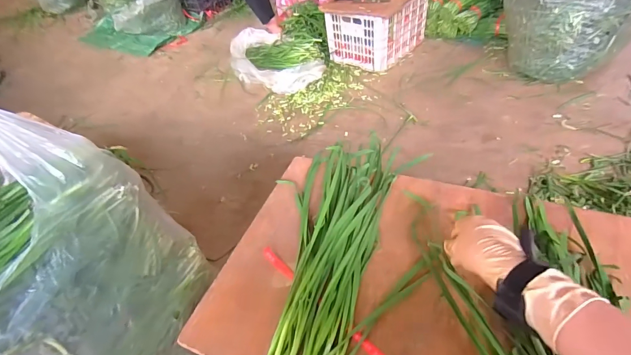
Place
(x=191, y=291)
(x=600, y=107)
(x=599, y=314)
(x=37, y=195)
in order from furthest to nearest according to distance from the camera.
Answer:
(x=600, y=107), (x=191, y=291), (x=37, y=195), (x=599, y=314)

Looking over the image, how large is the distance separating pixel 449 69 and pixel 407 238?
4.567 feet

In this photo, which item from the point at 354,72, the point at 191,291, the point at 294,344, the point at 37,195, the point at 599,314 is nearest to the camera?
the point at 599,314

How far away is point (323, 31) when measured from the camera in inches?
73.18

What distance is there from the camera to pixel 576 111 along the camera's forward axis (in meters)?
1.324

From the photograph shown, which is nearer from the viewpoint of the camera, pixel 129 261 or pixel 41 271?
pixel 41 271

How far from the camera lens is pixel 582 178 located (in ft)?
3.536

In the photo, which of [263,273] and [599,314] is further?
[263,273]

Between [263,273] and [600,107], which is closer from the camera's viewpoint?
[263,273]

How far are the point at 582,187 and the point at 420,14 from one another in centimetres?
119.0

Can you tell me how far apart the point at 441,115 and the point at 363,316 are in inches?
44.73

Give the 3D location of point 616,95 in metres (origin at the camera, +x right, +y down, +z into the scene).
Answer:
(1.246, -0.338, 1.387)

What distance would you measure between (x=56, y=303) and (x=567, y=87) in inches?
73.46

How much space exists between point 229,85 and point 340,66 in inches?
23.08

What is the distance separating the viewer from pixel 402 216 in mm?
568

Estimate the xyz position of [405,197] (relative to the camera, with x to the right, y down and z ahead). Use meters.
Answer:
(0.159, 0.036, 0.597)

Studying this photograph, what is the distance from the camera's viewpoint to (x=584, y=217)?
535 millimetres

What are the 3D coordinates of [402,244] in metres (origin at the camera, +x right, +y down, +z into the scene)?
(0.138, 0.105, 0.530)

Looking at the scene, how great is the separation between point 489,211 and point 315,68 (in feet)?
4.245

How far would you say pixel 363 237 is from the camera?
54.3 cm

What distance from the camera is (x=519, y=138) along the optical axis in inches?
48.99

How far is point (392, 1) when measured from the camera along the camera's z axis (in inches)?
61.23

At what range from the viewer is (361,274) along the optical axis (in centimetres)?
49.9
